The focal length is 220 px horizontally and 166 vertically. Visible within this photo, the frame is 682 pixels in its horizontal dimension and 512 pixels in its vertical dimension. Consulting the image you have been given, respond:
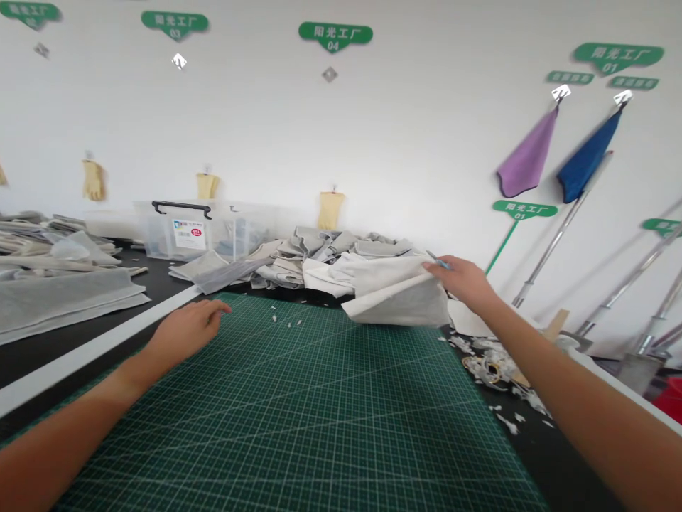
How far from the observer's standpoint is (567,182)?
1111 millimetres

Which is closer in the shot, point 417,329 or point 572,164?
point 417,329

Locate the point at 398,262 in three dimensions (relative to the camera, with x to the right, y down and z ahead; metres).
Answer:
(0.117, 0.017, 0.453)

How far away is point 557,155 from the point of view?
1.043 meters

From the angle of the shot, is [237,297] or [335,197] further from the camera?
[335,197]

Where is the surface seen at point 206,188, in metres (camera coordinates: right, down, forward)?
(-0.815, -0.542, 1.272)

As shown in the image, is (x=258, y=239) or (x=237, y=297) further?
(x=258, y=239)

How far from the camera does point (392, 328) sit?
56.1 centimetres

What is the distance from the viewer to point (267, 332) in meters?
0.481

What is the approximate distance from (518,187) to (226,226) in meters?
1.459

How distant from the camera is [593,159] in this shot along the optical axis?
106.3 centimetres

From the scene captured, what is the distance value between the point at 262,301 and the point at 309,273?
18.5cm

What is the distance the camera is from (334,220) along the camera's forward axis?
4.116 ft

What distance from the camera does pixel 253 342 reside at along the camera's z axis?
443 mm

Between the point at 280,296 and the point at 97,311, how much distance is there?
1.413 feet

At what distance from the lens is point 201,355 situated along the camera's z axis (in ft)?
1.287

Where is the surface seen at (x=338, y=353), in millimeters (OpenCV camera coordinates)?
(-7, 262, 448)

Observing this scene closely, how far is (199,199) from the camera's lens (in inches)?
51.64

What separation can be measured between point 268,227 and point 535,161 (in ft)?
4.443

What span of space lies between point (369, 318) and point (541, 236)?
4.692ft

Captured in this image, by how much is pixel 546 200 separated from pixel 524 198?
0.111 meters
